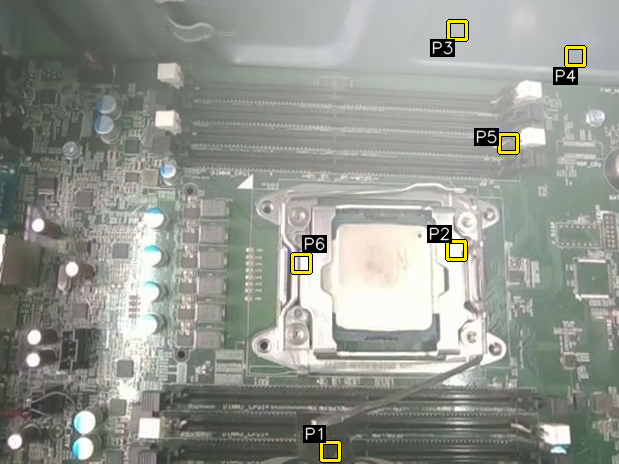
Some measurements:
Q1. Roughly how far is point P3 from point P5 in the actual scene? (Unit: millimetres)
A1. 51 millimetres

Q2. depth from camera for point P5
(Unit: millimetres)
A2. 200 millimetres

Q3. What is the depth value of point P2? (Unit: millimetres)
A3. 193 millimetres

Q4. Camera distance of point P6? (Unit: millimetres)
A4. 187 millimetres

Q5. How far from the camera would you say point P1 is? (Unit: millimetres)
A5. 121 millimetres

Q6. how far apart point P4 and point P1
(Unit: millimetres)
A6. 186 millimetres

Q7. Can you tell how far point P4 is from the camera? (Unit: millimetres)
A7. 201 millimetres

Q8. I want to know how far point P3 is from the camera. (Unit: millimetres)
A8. 183 millimetres

